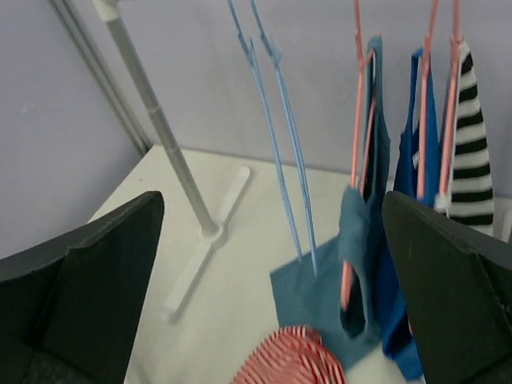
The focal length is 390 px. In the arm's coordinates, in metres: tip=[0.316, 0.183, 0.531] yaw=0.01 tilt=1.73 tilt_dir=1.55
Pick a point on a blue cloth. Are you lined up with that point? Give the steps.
Blue cloth: at (398, 343)
Where the gripper would land, going straight down: below the image
Offset right in the image ~ 0.066 m
Offset up in the image ~ 0.083 m
Image right, in the arm's axes = (cos(yaw), sin(yaw)) = (cos(0.01), sin(0.01)) = (1.000, 0.010)
Image up, in the arm's axes = (-sin(yaw), cos(yaw)) = (-0.010, 1.000)
Move = offset right * image right + offset up * image up = 0.066 * (1.000, 0.010) + 0.083 * (-0.010, 1.000) = (0.065, 0.084) m
Goal = tip + move = (0.316, 0.183) + (0.065, 0.084) = (0.381, 0.267) m
Length of the move = sqrt(0.065**2 + 0.084**2) = 0.106 m
Lined up (within 0.02 m)? 0.106 >= 0.02, so no
